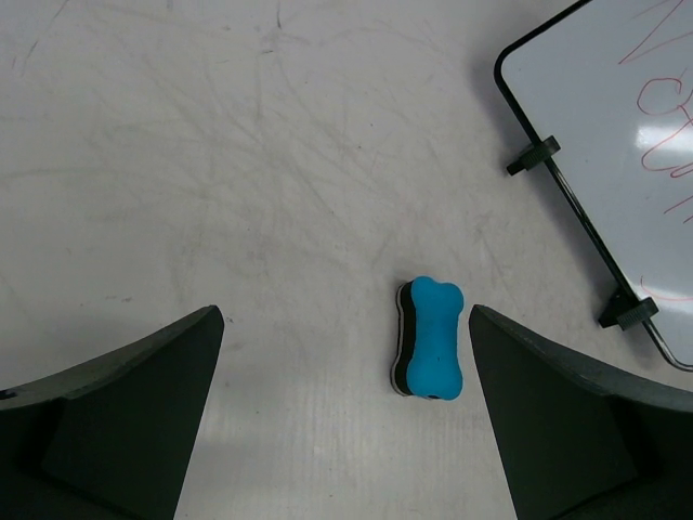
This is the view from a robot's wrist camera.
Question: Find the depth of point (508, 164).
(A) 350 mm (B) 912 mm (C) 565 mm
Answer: A

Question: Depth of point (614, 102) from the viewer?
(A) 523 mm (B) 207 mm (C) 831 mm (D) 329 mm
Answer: D

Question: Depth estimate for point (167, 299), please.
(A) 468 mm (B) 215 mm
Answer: B

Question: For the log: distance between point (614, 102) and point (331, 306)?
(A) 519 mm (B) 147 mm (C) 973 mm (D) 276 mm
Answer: D

